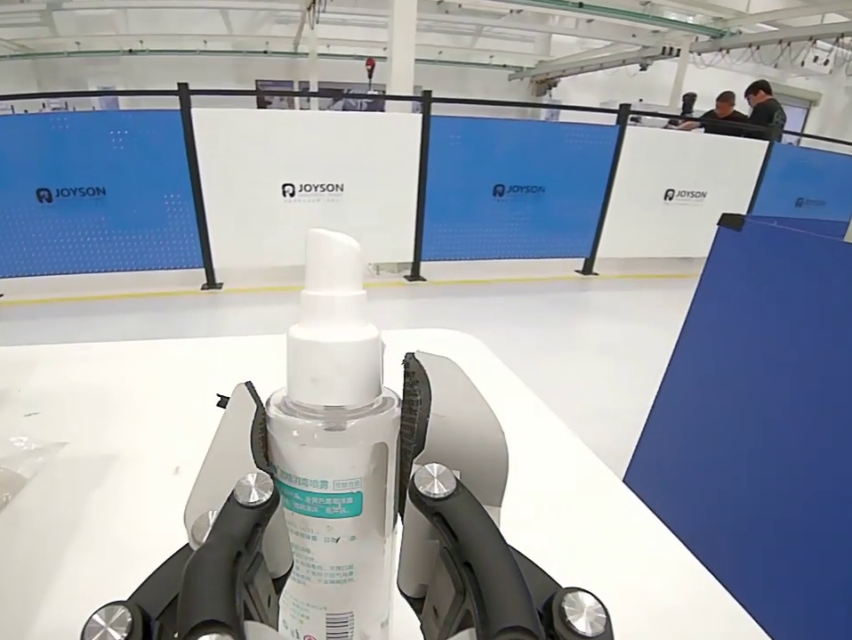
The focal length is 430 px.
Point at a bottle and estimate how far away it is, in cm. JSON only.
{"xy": [332, 424], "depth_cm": 10.2}
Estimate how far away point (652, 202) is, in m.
3.375
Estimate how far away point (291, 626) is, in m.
0.120
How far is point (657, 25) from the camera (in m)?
4.257
